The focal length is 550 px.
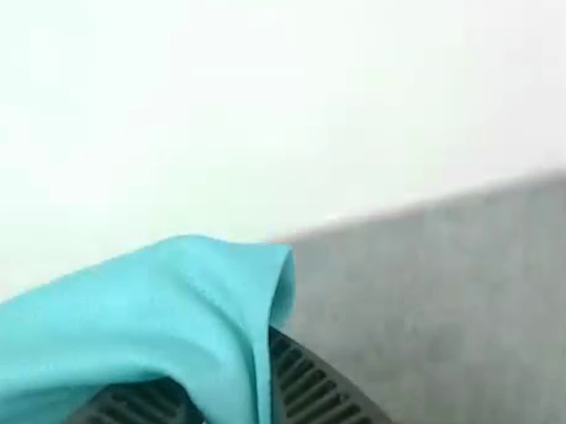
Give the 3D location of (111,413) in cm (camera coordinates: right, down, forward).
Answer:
(-3.1, 3.6, 9.7)

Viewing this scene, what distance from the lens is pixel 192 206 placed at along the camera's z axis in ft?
1.77

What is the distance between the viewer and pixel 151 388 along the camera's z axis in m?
0.11

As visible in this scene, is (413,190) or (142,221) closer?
(142,221)

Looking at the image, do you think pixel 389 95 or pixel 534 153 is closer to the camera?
pixel 389 95

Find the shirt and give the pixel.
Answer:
(120, 329)

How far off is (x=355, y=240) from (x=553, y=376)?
0.22 m

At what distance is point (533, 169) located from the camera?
2.039 feet

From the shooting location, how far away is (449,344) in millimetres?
479

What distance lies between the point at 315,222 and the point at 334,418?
49.7cm

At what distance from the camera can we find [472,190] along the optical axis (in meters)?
0.62

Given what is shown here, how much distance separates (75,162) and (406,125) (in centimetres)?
30.3

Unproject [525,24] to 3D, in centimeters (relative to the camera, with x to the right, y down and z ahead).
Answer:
(20.8, -16.1, 49.0)

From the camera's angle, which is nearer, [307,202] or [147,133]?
[147,133]

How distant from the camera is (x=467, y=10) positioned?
18.41 inches

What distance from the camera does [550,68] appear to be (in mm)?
530

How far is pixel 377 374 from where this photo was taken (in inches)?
18.18

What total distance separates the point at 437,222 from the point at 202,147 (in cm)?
26.4
